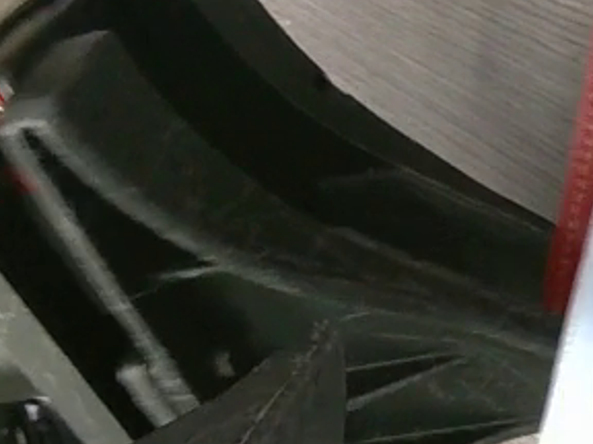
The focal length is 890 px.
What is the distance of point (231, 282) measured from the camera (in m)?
0.164

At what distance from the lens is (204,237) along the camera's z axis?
0.145 m

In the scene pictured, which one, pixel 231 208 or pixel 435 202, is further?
pixel 435 202

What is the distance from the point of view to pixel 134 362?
0.165 m

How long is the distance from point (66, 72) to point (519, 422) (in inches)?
4.09

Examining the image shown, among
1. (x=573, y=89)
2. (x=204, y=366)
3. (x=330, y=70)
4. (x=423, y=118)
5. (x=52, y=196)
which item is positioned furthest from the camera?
(x=330, y=70)

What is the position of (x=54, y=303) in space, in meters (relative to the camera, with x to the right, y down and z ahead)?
(-0.039, 0.014, 0.160)

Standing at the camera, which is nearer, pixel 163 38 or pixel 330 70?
pixel 163 38

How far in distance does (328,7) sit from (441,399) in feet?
0.487

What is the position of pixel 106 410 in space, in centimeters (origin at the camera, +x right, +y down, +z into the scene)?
(-3.2, 3.3, 16.6)

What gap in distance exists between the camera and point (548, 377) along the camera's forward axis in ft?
0.538

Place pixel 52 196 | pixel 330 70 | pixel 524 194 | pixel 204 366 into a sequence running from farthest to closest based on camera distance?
pixel 330 70, pixel 524 194, pixel 204 366, pixel 52 196

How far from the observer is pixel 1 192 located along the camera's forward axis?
152 mm

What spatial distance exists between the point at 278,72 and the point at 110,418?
0.072 metres

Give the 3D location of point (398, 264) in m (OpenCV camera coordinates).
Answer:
(0.019, 0.008, 0.160)

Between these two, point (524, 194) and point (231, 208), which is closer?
point (231, 208)

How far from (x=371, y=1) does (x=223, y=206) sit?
0.128m

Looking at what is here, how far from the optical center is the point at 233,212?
5.95 inches

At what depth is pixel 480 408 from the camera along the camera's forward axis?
173 millimetres

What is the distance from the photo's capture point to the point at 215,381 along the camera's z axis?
169 mm

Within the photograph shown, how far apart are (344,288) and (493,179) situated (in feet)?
0.283

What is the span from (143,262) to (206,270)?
1.1 centimetres

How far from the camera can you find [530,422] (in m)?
0.173
